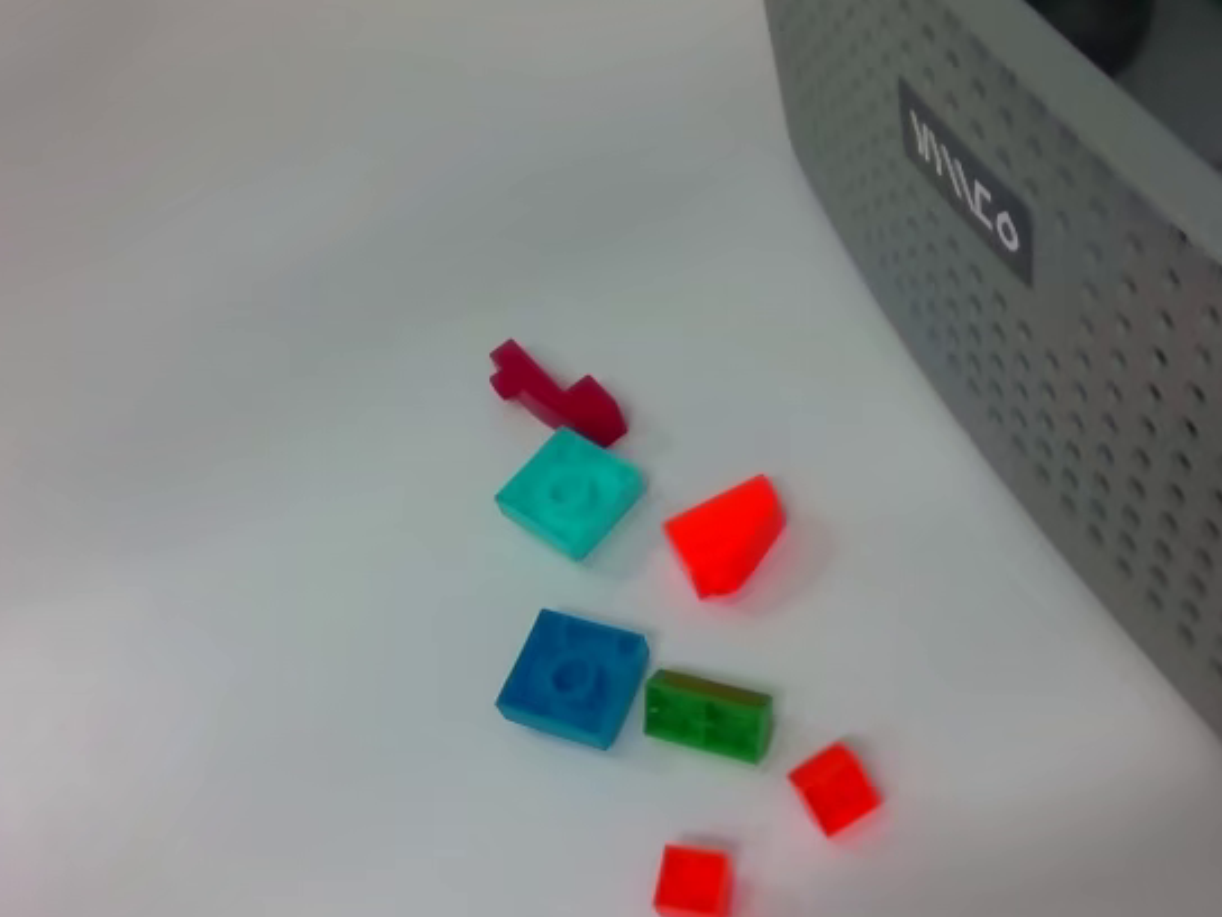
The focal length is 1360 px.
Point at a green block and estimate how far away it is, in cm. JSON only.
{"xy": [697, 713], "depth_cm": 34.8}
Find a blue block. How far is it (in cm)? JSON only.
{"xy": [571, 686], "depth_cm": 36.1}
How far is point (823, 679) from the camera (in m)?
0.353
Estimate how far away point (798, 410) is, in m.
0.403
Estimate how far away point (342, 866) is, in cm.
36.1
